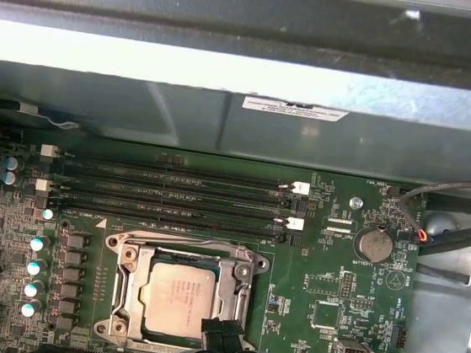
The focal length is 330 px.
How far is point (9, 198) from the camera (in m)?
0.214
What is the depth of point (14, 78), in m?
0.129
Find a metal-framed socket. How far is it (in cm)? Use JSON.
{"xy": [126, 287], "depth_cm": 20.9}
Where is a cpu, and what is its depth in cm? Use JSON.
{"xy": [178, 297], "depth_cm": 20.5}
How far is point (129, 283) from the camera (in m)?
0.208
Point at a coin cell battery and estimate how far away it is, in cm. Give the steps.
Location: (372, 244)
Endpoints: (354, 244), (393, 244)
Apparent size = 393 - 354 = 39 px
Actual size ~ 2.4 cm
Depth = focal length * actual size / apparent size = 330 * 2.4 / 39 = 20.3 cm
